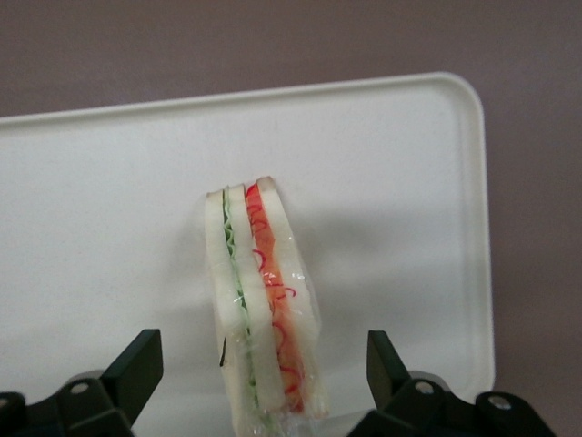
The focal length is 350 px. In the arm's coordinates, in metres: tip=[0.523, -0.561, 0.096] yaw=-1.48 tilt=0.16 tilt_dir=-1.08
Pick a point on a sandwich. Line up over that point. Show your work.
Sandwich: at (265, 310)
Where the gripper would land: (265, 328)
Error right in the image ~ 0.000 m
Error up in the image ~ 0.008 m
Image right, in the arm's axes = (cos(yaw), sin(yaw)) = (cos(-1.48), sin(-1.48)) = (0.091, -0.996)
Image up, in the arm's axes = (-sin(yaw), cos(yaw)) = (0.996, 0.091)
Move = error right * image right + error up * image up = 0.000 * (0.091, -0.996) + 0.008 * (0.996, 0.091) = (0.008, 0.001) m
New position = tip + move = (0.523, -0.561) + (0.008, 0.001) = (0.531, -0.560) m
Length of the move = sqrt(0.008**2 + 0.001**2) = 0.008 m
Lined up to begin with (within 0.02 m)? 0.008 < 0.02, so yes
